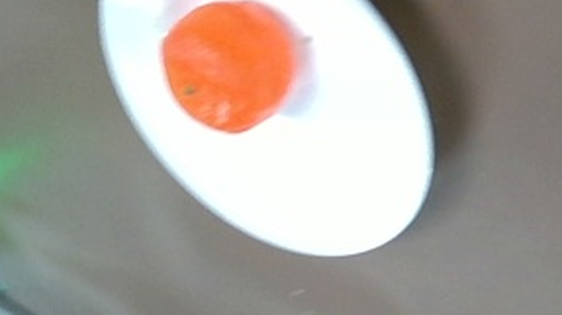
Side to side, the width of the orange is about 6.9cm.
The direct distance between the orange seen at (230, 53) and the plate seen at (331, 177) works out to 10.8cm.
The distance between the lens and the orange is 39.6cm.
